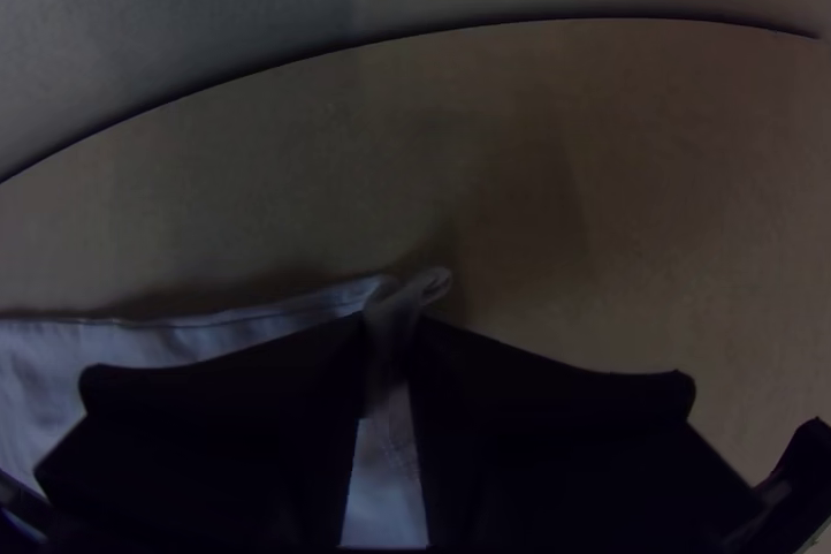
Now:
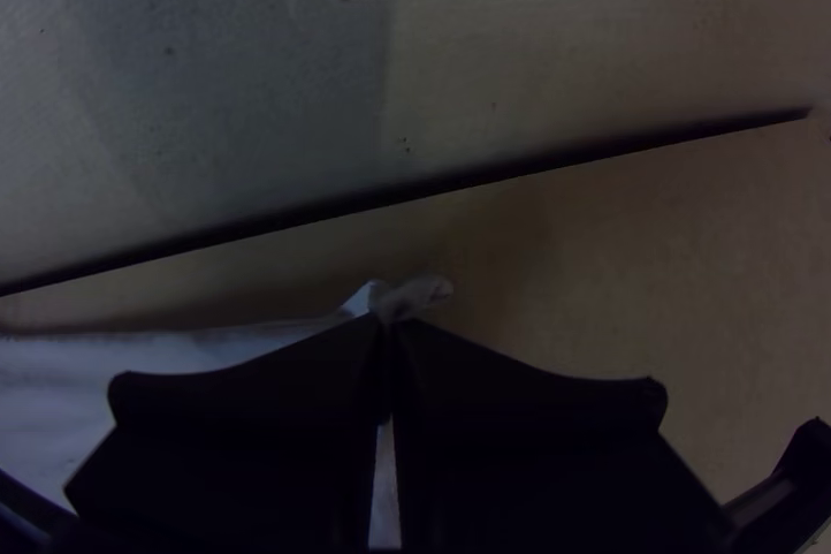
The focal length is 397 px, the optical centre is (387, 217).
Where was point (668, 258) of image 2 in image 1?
[697, 125]
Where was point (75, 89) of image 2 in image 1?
out of view
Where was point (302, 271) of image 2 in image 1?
[304, 109]
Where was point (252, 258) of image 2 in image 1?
[246, 101]
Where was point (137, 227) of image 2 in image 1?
[116, 86]
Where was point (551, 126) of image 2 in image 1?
out of view
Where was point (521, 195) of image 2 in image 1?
[548, 41]
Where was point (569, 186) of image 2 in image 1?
[595, 40]
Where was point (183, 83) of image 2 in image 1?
out of view
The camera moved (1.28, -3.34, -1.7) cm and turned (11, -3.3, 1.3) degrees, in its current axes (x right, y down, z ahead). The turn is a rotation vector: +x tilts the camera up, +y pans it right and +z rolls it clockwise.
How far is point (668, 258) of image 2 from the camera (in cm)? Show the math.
Match in image 1: (697, 125)
Lens distortion: too large to triangulate
Estimated depth ≈ 13.2 cm
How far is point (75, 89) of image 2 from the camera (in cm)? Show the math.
Match in image 1: out of view, so can't triangulate
Estimated depth ≈ 9.4 cm
